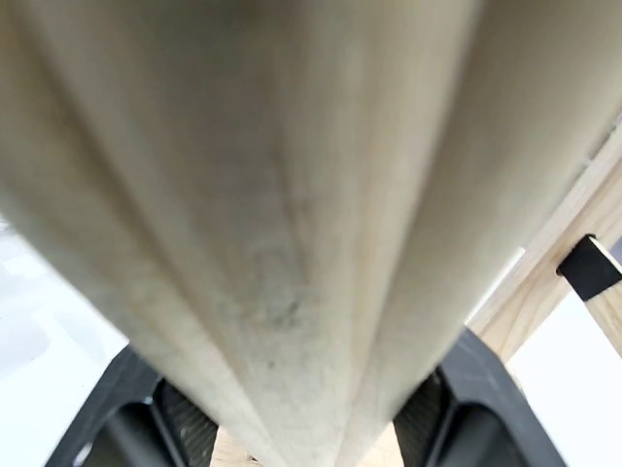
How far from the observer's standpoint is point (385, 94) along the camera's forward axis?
0.03 metres

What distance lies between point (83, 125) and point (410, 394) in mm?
72

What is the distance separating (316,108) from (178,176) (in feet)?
0.06

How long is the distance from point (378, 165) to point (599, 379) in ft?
1.27

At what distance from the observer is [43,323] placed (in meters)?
0.19

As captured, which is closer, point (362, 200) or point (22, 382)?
point (362, 200)

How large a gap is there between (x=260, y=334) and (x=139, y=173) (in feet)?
0.10

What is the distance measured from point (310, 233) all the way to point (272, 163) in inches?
0.40

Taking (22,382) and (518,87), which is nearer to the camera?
(518,87)

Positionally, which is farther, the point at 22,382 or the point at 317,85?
the point at 22,382

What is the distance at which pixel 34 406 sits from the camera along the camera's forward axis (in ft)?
0.51

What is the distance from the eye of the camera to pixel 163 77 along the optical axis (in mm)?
32

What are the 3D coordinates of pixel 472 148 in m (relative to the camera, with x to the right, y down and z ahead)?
(0.020, -0.013, 0.036)

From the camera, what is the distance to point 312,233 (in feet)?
0.13

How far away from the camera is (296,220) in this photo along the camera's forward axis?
3.8 cm

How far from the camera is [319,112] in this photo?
1.28 inches

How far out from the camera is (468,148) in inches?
1.40

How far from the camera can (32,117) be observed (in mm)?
34

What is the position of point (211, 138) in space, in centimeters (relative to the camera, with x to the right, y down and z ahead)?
(-1.1, -1.3, 3.4)

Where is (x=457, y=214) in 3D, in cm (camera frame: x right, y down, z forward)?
(2.0, -0.5, 4.0)
